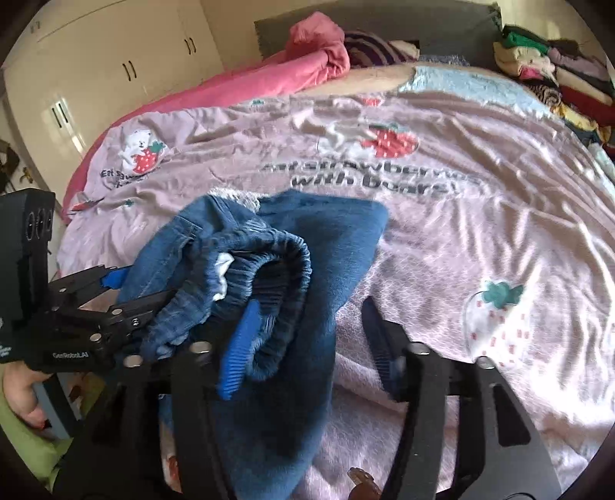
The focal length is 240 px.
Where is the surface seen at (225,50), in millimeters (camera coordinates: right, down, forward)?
(-965, -2287, 1948)

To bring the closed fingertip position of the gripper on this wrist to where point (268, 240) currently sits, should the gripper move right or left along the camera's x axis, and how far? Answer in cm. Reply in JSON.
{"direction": "left", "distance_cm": 2.2}

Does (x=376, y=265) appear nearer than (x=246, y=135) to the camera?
Yes

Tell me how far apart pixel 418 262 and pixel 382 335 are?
0.094m

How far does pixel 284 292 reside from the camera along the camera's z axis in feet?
0.418

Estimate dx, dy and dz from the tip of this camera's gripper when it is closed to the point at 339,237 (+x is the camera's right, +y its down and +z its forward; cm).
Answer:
(1.9, -4.2, 2.0)

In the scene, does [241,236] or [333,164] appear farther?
[333,164]

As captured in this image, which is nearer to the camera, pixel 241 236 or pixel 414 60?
pixel 241 236

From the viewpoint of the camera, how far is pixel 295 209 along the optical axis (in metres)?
0.190

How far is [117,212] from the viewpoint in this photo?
385 mm

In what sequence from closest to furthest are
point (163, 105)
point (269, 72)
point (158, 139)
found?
point (158, 139) → point (163, 105) → point (269, 72)

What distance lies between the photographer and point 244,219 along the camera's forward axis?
172 millimetres

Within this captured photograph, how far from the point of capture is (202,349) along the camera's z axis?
0.071 m

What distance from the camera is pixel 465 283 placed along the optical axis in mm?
137

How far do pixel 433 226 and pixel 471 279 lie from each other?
0.060 metres

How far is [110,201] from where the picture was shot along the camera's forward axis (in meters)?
0.427

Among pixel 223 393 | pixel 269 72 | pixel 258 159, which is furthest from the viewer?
pixel 269 72

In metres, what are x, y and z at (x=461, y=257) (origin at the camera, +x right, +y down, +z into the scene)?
(0.118, 0.009, 0.154)

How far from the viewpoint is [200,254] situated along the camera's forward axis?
0.129m

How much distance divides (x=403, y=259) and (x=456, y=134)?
0.247 metres

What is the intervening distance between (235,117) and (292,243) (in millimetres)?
533

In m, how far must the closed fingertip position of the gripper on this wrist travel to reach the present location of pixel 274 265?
0.033

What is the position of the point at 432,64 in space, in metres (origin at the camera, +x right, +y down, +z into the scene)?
(0.751, -1.087, 0.957)

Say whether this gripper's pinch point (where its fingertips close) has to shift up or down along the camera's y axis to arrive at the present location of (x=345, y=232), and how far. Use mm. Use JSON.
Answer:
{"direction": "up", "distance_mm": 45}

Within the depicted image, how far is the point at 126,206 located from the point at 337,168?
43.9 cm

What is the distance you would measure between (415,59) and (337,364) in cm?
177.2

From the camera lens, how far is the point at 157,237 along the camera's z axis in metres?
0.178
